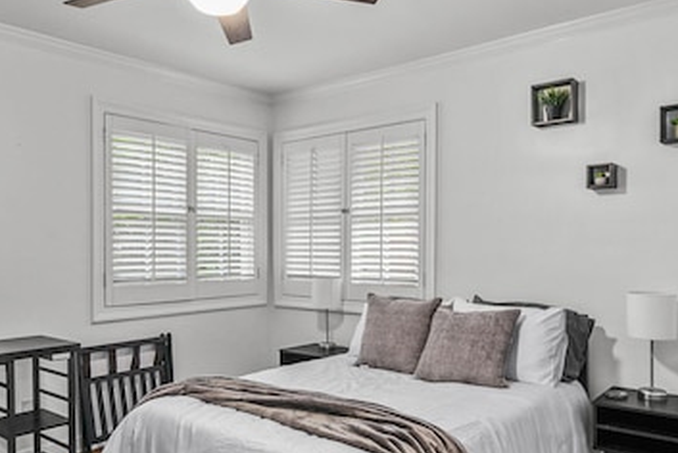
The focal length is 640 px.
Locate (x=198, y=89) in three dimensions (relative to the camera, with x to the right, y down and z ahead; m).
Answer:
(-1.07, -1.05, 4.85)

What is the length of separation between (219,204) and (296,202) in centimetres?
64

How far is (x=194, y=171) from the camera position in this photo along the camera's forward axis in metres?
4.80

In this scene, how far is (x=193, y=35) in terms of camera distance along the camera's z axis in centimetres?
388

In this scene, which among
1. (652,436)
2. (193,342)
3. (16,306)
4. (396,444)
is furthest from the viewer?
(193,342)

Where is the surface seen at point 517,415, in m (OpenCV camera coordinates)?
(0.78, 0.83, 2.79)

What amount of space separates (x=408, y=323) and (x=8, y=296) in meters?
2.38

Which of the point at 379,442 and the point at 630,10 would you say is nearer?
the point at 379,442

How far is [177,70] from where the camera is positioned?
4.63 meters

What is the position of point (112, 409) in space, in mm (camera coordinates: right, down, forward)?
(-1502, 1216, 4169)

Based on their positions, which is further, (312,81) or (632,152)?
(312,81)

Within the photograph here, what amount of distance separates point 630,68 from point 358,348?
223cm

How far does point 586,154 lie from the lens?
3.71m

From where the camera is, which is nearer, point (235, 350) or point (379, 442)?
point (379, 442)

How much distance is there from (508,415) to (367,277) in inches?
83.1

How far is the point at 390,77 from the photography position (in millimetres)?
4644

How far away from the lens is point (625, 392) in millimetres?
3357

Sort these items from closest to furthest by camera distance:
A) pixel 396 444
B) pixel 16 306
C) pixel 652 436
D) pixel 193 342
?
1. pixel 396 444
2. pixel 652 436
3. pixel 16 306
4. pixel 193 342

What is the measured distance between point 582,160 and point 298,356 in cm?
232

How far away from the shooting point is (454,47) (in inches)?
163

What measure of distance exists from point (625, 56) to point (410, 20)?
3.97 feet

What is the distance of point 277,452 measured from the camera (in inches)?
88.8

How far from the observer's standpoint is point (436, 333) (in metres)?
3.49
